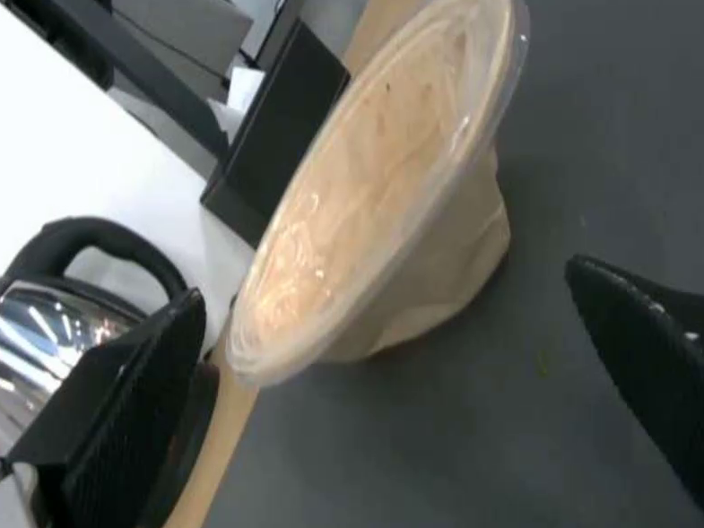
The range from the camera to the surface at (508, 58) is 6 inches.
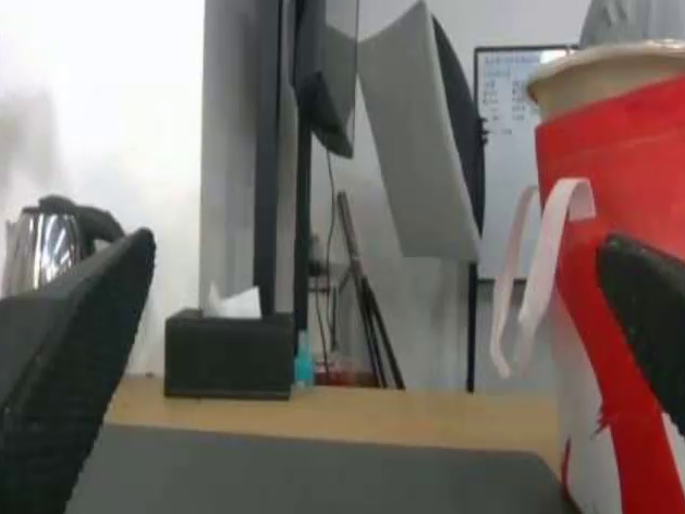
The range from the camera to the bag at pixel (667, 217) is 14 inches.
